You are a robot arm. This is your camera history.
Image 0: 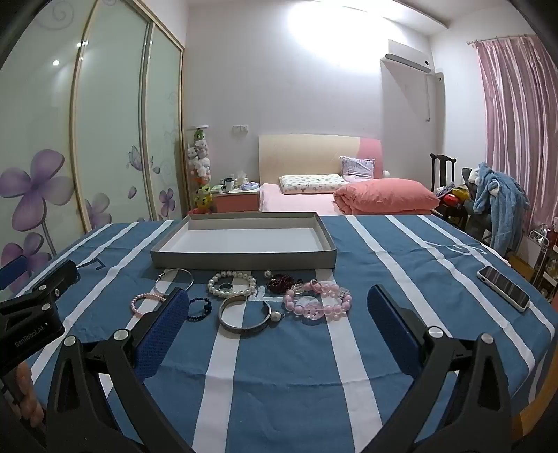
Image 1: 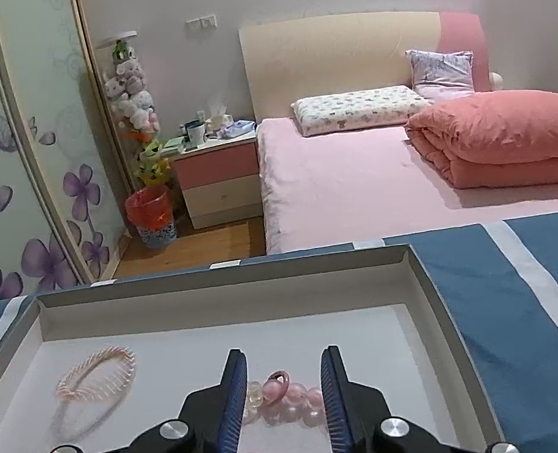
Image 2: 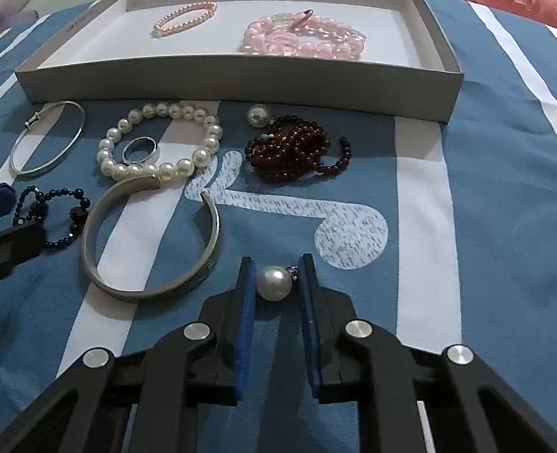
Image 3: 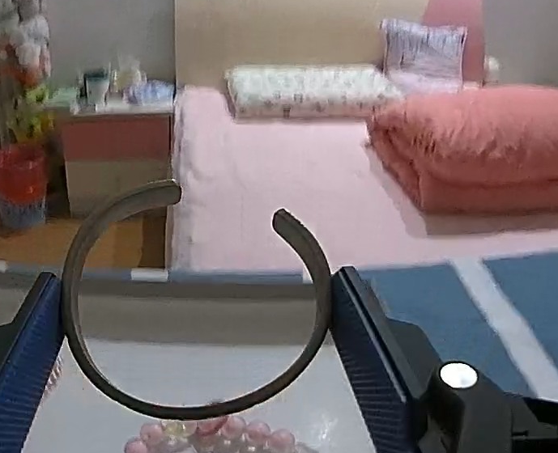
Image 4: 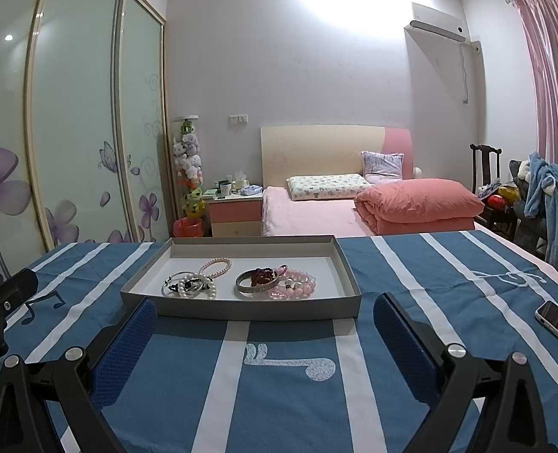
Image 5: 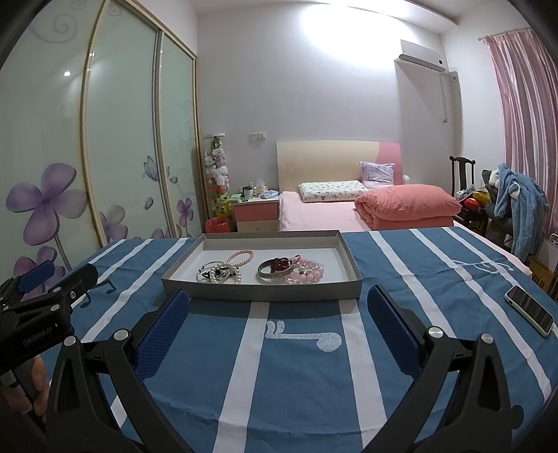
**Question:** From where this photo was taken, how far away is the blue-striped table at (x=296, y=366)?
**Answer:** 0.20m

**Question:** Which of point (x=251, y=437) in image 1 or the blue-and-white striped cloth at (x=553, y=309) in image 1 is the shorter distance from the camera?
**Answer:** point (x=251, y=437) in image 1

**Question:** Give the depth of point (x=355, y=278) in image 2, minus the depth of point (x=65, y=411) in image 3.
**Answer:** -0.11m

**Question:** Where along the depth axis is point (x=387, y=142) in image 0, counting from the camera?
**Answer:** 2.34m

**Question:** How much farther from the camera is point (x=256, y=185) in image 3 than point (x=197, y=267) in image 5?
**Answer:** 0.88m

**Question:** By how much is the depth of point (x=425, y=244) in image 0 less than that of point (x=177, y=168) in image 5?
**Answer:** 1.36m

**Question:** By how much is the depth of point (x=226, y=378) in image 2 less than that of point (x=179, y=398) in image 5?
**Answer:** 0.09m

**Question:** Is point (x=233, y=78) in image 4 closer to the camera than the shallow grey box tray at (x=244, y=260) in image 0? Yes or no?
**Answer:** no

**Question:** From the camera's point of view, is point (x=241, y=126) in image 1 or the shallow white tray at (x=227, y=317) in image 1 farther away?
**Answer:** point (x=241, y=126) in image 1

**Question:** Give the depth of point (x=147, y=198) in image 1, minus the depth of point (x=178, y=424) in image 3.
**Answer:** 1.74m

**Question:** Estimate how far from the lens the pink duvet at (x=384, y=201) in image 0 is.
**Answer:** 1.26m

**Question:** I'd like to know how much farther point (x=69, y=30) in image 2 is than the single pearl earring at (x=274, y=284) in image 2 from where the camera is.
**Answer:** 0.11m

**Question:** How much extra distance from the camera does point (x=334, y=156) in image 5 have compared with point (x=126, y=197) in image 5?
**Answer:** 1.12m

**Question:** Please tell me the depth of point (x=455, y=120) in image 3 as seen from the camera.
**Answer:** 1.17m

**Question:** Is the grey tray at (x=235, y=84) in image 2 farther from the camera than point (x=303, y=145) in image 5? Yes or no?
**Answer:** no

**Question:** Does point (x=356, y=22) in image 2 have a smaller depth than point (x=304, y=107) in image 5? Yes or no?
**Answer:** yes

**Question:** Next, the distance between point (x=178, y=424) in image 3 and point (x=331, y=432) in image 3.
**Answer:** 0.08m

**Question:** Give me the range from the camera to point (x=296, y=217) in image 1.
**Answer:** 1.06m

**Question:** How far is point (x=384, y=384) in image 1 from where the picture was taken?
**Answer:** 0.19m

